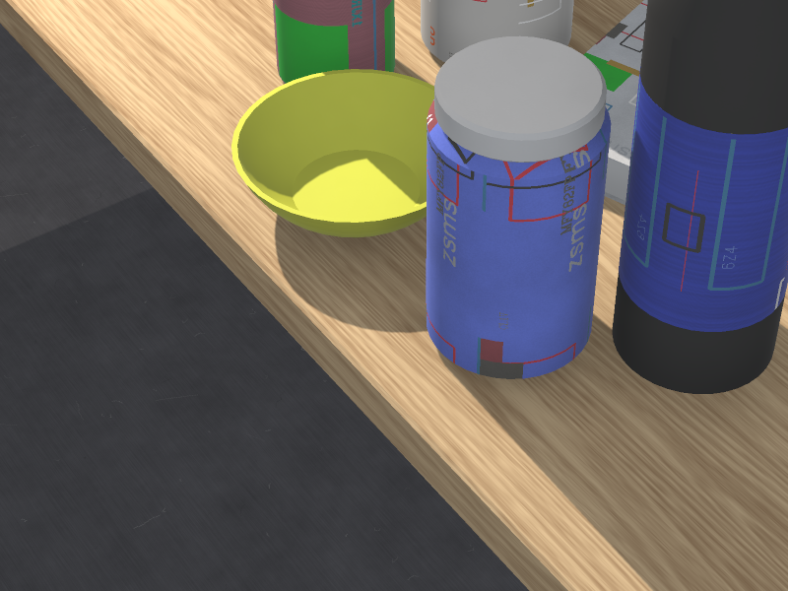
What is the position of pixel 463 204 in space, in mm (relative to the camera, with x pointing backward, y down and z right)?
(-730, -38, 29)

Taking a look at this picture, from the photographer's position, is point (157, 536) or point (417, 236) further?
point (157, 536)

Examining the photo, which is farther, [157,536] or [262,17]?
[157,536]

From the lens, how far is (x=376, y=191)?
89.1 cm

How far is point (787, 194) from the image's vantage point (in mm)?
720

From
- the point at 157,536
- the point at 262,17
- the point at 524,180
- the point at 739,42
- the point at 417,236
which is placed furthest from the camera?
the point at 157,536

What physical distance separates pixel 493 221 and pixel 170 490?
1012 mm

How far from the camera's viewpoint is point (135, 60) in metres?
0.98

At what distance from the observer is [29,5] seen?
3.361ft

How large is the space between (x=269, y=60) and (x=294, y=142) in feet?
0.30

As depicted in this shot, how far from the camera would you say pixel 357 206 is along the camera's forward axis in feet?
2.90

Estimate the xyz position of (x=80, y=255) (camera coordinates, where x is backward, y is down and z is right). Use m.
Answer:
(-1.929, -0.044, -0.349)

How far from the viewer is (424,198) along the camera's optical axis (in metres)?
0.88

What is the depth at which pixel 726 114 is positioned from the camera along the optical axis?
2.239 feet

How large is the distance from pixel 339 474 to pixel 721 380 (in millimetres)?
939

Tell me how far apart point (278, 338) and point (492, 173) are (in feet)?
3.72

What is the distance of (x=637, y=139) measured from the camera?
0.73m
